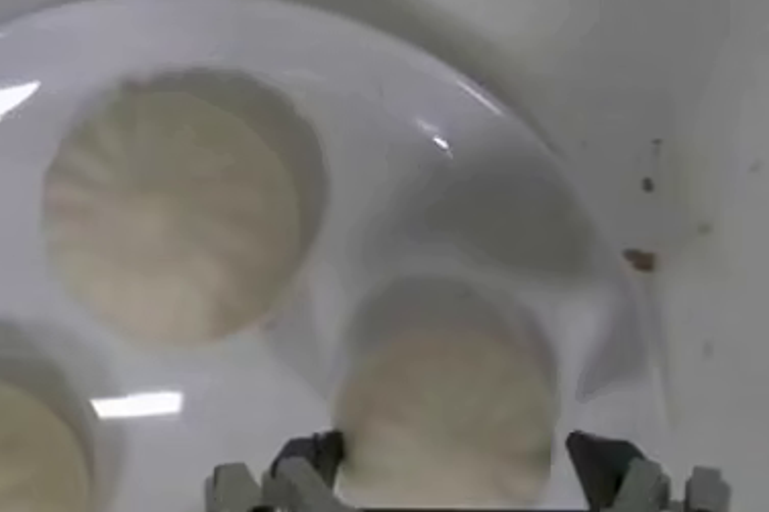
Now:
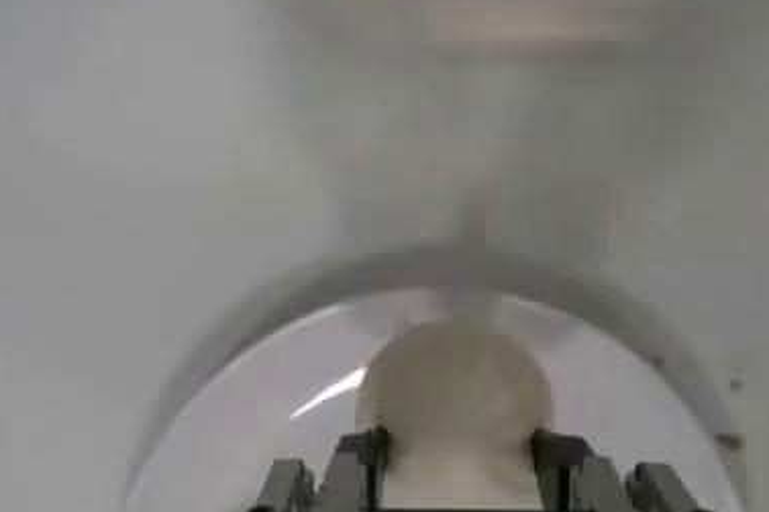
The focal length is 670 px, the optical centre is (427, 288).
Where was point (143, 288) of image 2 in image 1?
out of view
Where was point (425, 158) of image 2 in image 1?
out of view
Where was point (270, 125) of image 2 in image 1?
out of view
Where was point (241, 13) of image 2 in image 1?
out of view
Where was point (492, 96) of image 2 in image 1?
out of view
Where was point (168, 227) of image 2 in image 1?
out of view
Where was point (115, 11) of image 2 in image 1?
out of view
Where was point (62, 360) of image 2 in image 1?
out of view
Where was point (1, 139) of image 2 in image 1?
out of view
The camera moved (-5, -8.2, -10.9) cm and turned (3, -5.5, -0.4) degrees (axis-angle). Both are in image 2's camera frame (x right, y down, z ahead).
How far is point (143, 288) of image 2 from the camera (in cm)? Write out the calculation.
Match in image 1: out of view, so can't triangulate
Depth ≈ 34.6 cm
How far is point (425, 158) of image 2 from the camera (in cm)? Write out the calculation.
Match in image 1: out of view, so can't triangulate
Depth ≈ 35.7 cm
